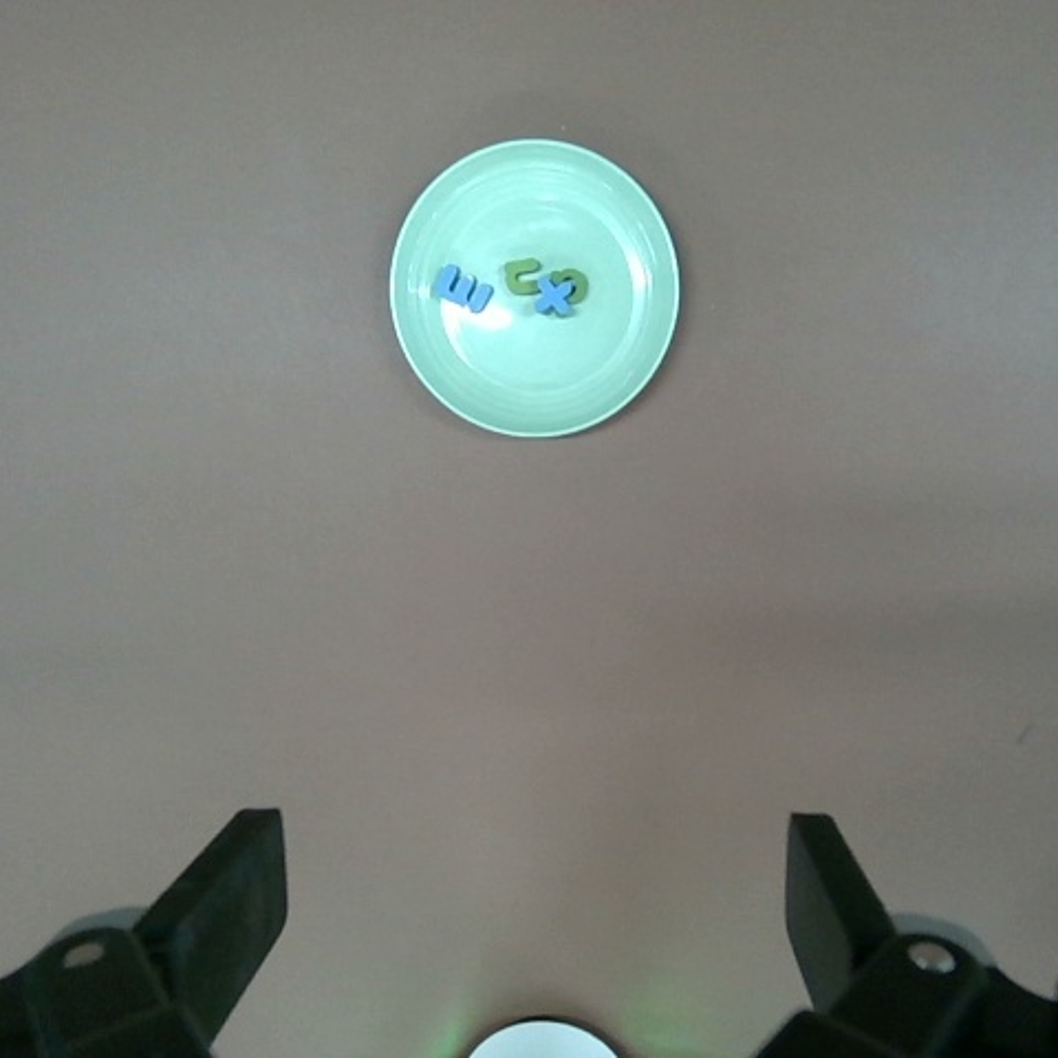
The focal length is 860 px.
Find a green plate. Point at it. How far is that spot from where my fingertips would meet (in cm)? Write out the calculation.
Where the fingertips would meet: pixel (535, 861), depth ≈ 16.4 cm
Green plate: pixel (549, 329), depth ≈ 61.3 cm
Forward = object depth - fingertip depth = 61.3 - 16.4 = 44.9 cm
Right of the fingertips ≈ -1.8 cm
Down from the fingertips ≈ -21.2 cm
Straight-line distance = √(forward² + right² + down²) = √(44.9² + (-1.8)² + (-21.2)²) = 49.7 cm
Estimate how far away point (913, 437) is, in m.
0.626
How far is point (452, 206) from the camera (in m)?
0.589
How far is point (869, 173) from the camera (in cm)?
59.5
